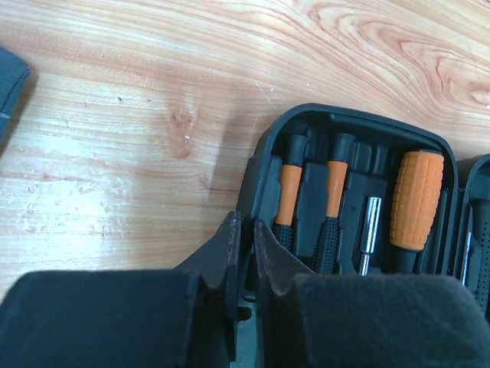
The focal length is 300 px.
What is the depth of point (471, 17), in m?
0.239
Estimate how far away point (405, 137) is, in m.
0.176
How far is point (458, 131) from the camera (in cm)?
24.0
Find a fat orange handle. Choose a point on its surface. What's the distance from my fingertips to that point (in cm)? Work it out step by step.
Where the fingertips would meet: at (248, 224), depth ≈ 14.9 cm
Fat orange handle: at (417, 199), depth ≈ 18.1 cm
Ahead = object depth − fingertip depth = 18.1 − 14.9 = 3.2 cm
Right of the fingertips ≈ 10.3 cm
Down from the fingertips ≈ -1.1 cm
Distance = √(ahead² + right² + down²) = √(3.2² + 10.3² + (-1.1)²) = 10.8 cm
